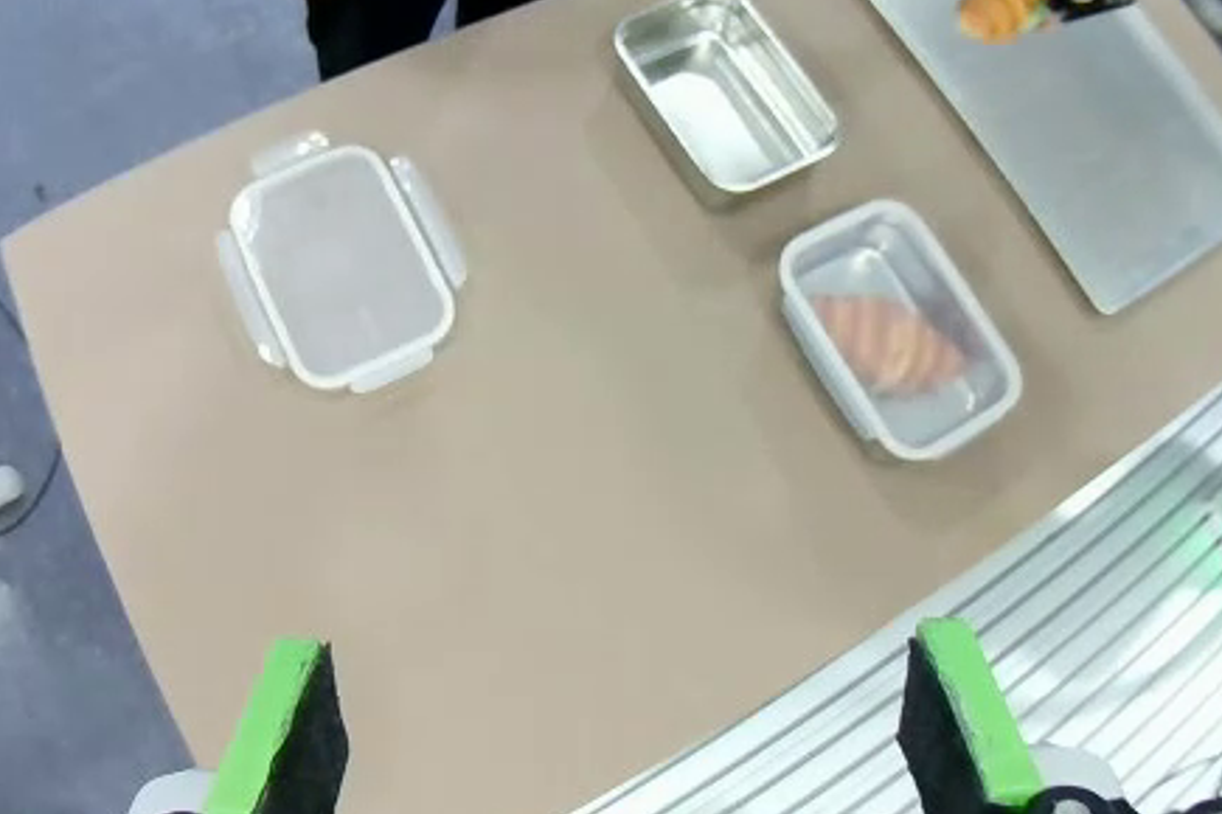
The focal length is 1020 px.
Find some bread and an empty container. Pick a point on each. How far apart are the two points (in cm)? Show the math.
Bread: at (1001, 1), depth ≈ 70.0 cm
Empty container: at (731, 85), depth ≈ 85.6 cm
Difference in the image plane ≈ 19.5 cm
Depth difference = 85.6 − 70.0 = 15.6 cm
Straight-line distance = √(difference in the image plane² + depth difference²) = √(19.5² + 15.6²) = 25.0 cm
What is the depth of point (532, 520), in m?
0.711
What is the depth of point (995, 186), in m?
0.861
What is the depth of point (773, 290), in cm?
79.6
